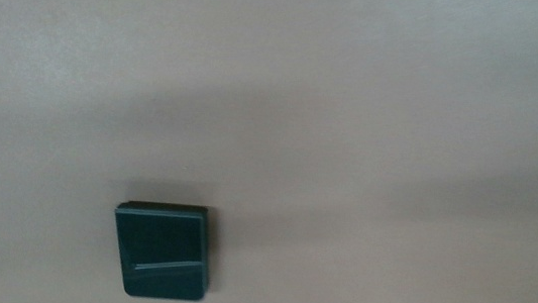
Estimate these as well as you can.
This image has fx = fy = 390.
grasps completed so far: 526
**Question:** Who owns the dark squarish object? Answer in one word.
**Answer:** Unknown

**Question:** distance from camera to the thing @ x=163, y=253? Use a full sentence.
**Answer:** In this image, the depth of the thing @ x=163, y=253 is roughly 0.315 m.

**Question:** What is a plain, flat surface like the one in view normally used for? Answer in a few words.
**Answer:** Setting things down on

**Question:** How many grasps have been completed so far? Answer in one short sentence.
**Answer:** So far, 526 grasps have been completed.

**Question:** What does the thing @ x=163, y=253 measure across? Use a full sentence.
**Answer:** The estimated width of the thing @ x=163, y=253 is 0.071 m.

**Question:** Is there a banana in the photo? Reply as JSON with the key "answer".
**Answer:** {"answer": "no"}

